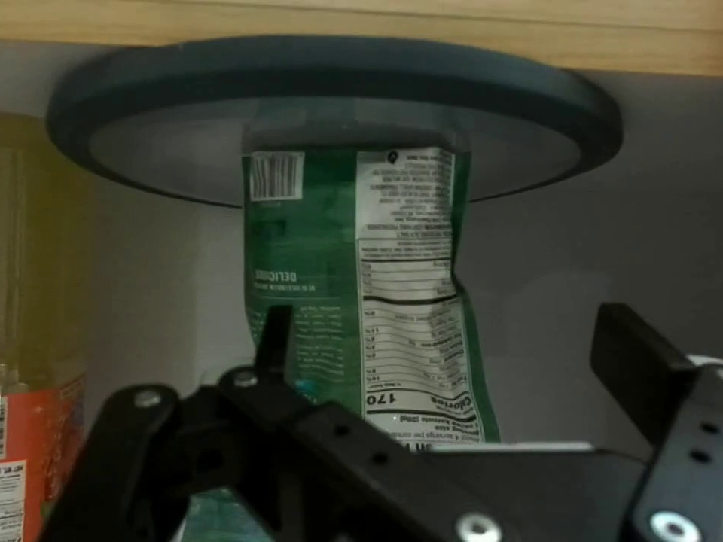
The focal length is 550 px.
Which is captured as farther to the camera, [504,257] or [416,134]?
[504,257]

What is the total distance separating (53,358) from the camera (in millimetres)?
302

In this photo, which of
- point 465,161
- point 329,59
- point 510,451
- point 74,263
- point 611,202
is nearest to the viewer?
point 510,451

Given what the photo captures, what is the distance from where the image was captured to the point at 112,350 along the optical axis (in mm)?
445

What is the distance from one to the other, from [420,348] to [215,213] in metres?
0.275

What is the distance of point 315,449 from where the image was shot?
87 millimetres

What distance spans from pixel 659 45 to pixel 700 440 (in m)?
0.164

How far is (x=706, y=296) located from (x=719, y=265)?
2.9 centimetres

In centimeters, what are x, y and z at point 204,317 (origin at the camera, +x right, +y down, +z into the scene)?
(-13.3, 3.9, 46.2)

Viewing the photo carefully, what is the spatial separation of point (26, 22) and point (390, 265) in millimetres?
164

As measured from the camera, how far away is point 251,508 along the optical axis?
0.361 ft

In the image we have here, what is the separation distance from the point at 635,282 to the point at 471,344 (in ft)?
0.956

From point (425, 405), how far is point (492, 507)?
0.574ft

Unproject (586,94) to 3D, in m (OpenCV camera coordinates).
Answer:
(0.083, -0.066, 0.209)

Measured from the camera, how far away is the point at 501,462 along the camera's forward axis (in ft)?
0.308

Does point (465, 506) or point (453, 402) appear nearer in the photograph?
point (465, 506)

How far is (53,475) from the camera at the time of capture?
29.9 centimetres

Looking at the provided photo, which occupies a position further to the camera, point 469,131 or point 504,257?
point 504,257

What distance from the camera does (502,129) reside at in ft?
0.733

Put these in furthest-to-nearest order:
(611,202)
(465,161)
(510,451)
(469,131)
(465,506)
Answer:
(611,202) > (465,161) > (469,131) > (510,451) > (465,506)

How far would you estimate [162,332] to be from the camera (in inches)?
17.90

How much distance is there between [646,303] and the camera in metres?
0.491

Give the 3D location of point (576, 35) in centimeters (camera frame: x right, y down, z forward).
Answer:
(7.6, -8.4, 20.0)
